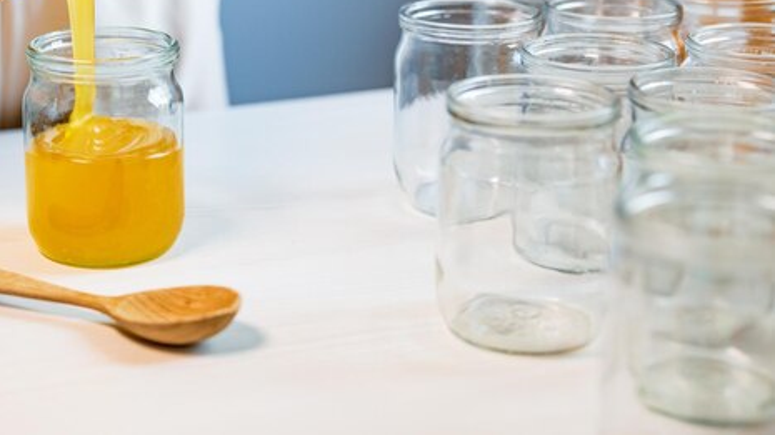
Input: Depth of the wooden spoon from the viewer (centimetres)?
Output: roughly 105.3 centimeters
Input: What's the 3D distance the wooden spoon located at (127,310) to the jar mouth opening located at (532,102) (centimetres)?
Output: roughly 23.2 centimeters
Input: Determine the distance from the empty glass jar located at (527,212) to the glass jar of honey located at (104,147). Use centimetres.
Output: roughly 22.9 centimeters
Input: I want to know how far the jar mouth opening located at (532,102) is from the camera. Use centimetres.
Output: roughly 109.5 centimeters
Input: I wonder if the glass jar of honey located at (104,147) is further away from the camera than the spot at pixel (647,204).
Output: yep
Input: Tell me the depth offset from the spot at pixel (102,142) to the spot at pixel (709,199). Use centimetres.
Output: roughly -25.1 centimeters
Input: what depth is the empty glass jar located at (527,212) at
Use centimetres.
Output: roughly 110.2 centimeters
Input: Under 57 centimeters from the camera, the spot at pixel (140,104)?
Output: nope
